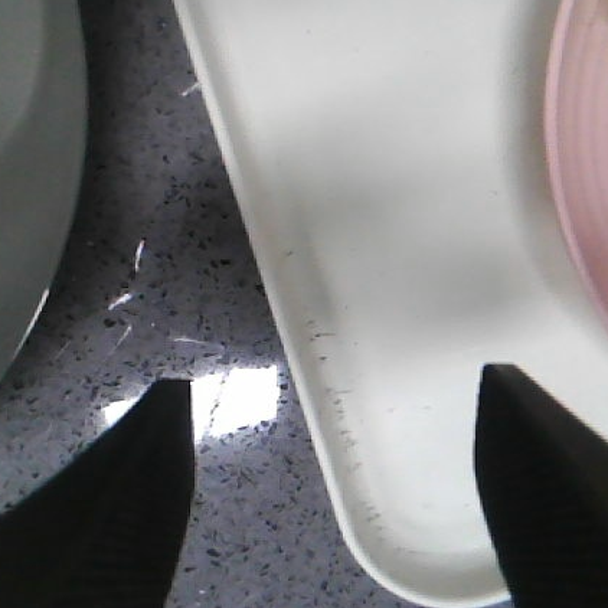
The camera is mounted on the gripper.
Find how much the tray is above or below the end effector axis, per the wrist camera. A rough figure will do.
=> 4 cm up
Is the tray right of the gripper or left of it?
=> right
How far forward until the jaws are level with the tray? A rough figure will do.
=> approximately 11 cm
